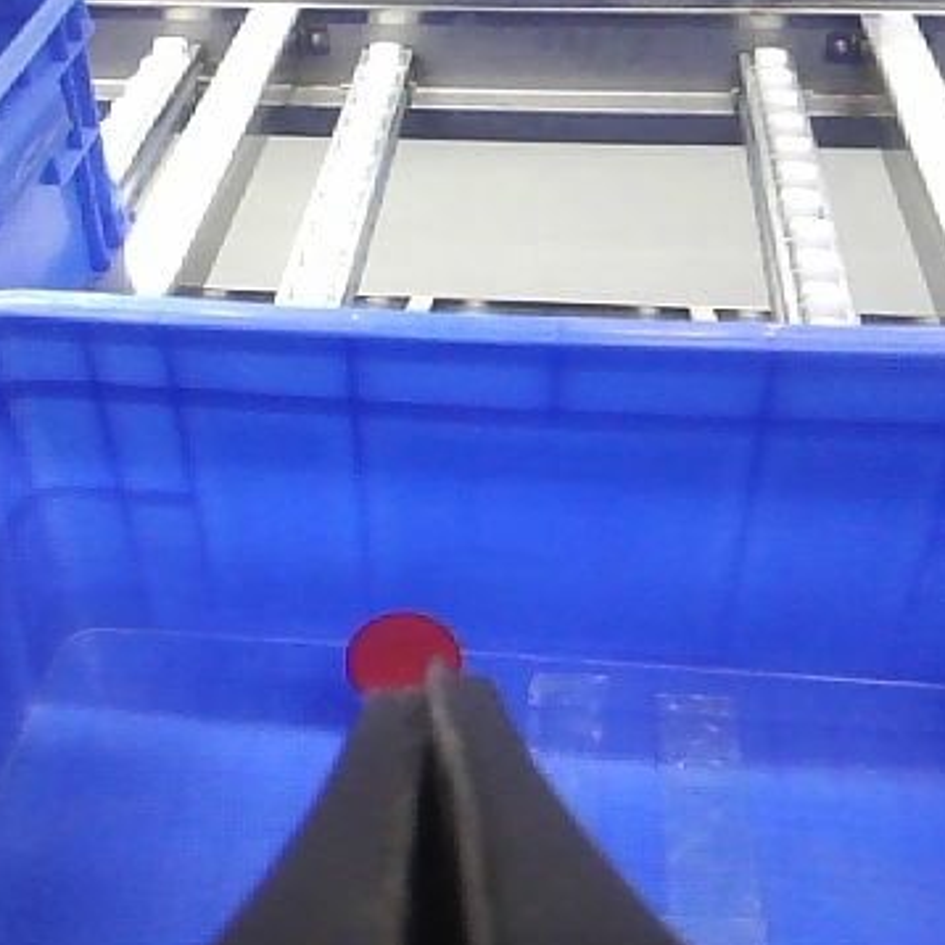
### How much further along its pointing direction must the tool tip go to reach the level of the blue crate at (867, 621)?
approx. 33.4 centimeters

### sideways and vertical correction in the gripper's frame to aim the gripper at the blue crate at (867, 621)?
right 16.7 centimeters and down 16.8 centimeters

